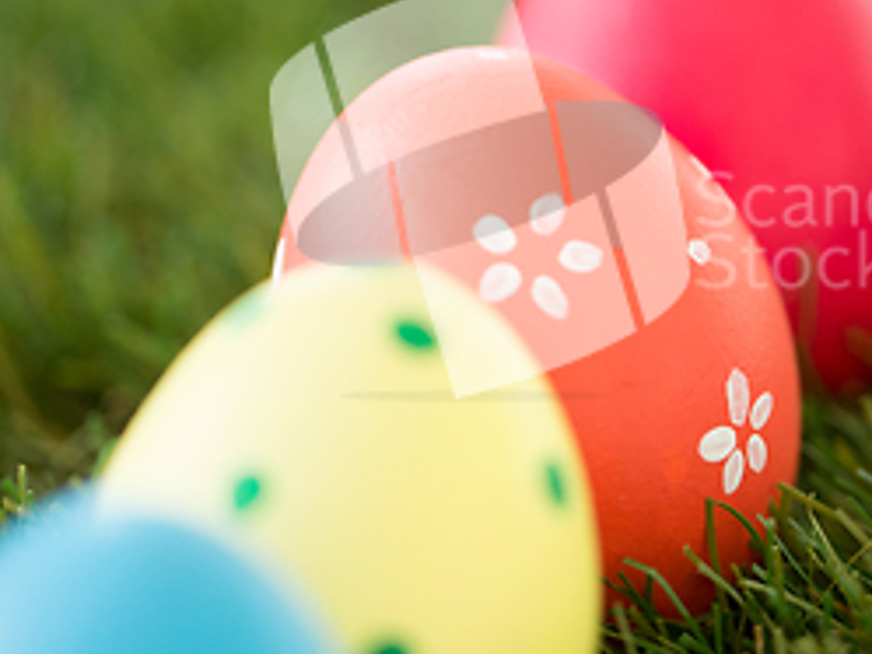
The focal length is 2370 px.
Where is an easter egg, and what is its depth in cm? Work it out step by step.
Location: (586, 285)
Opposite edges: (404, 68), (768, 508)
Size in the image = √((768 − 404)² + (508 − 68)²) = 571 px
Real size ≈ 5.1 cm
Distance from the camera = focal length × real size / size in the image = 2370 × 5.1 / 571 = 21.2 cm
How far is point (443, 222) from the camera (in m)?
0.208
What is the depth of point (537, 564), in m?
0.185
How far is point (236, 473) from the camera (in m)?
0.184
